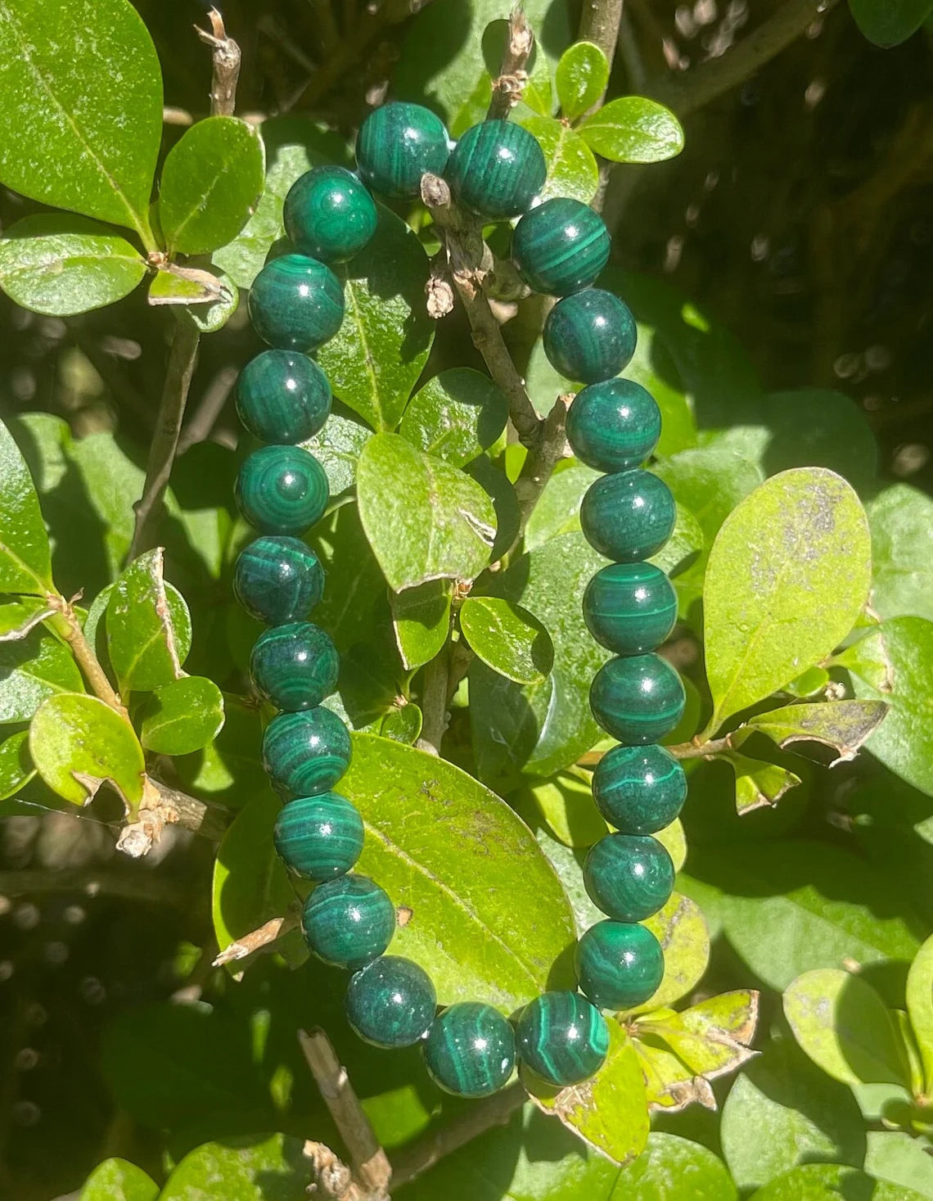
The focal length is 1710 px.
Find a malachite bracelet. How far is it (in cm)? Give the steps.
Position in the image: (609, 601)
Edge pixels: (414, 110), (501, 1083)
Span in the image = sqrt((501 - 414)^2 + (1083 - 110)^2) = 977 px
Real span ≈ 8.3 cm
Distance from the camera = focal length * real span / span in the image = 1710 * 8.3 / 977 = 14.5 cm
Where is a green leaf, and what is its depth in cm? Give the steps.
Position in the image: (783, 585)
Edge pixels: (714, 729), (831, 472)
Span in the image = sqrt((831 - 714)^2 + (729 - 472)^2) = 282 px
Real span ≈ 2.6 cm
Distance from the camera = focal length * real span / span in the image = 1710 * 2.6 / 282 = 15.8 cm
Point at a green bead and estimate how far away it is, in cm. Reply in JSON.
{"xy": [560, 246], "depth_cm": 14.4}
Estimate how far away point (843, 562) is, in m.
0.156
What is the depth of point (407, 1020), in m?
0.141
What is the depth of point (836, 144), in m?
0.201
